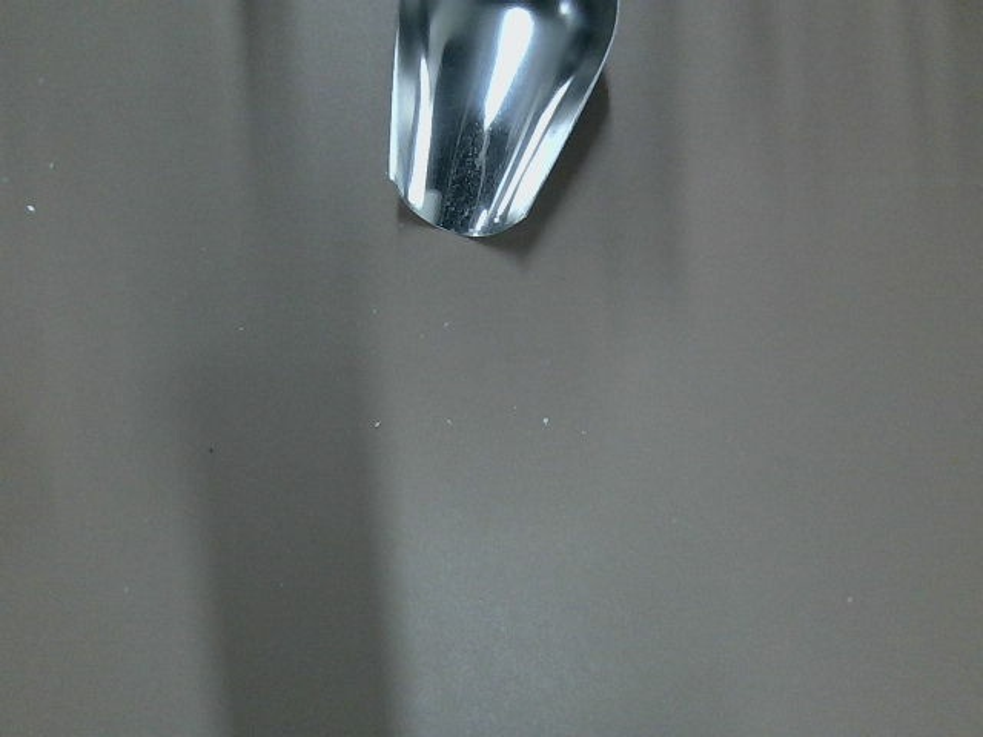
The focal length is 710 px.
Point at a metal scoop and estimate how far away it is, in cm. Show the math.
Location: (501, 108)
Edge pixels: (391, 112), (578, 120)
Size in pixels = √((578 - 391)² + (120 - 112)²) = 187 px
True size ≈ 8.5 cm
Distance from the camera = focal length · true size / size in pixels = 710 · 8.5 / 187 = 32.3 cm
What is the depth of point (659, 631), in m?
0.355
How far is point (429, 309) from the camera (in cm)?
35.1
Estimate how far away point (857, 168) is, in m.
0.350
